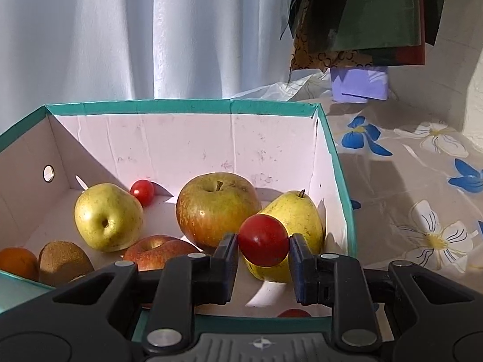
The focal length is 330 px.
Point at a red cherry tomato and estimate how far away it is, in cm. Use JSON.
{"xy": [263, 240], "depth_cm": 13.5}
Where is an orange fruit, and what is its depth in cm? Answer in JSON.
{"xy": [16, 261], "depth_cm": 20.8}
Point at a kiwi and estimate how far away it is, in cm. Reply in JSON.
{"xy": [63, 261], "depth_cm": 21.2}
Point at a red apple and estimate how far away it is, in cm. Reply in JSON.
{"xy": [155, 251], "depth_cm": 20.4}
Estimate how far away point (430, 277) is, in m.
0.077
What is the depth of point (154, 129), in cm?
30.5
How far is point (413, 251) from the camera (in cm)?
27.0
